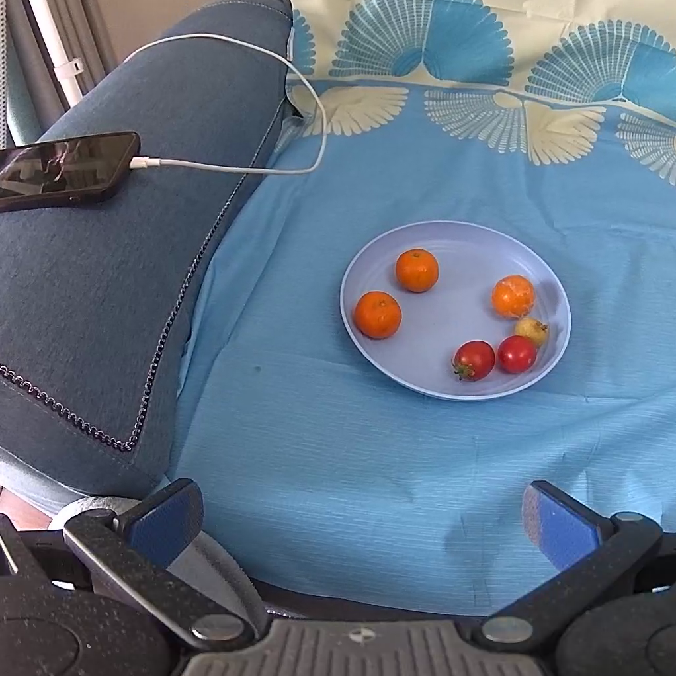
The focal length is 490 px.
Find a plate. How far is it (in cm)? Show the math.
Location: (454, 313)
Edges: (340, 310), (569, 310)
Span in pixels = 569 - 340 = 229 px
True span: about 19.4 cm
Distance from the camera = focal length * true span / span in pixels = 490 * 19.4 / 229 = 41.5 cm
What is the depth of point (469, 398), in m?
0.347
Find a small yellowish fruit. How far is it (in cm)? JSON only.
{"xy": [528, 327], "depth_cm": 38.4}
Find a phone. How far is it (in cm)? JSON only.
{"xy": [61, 172], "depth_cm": 29.2}
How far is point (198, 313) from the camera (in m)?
0.416
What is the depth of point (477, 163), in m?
0.530
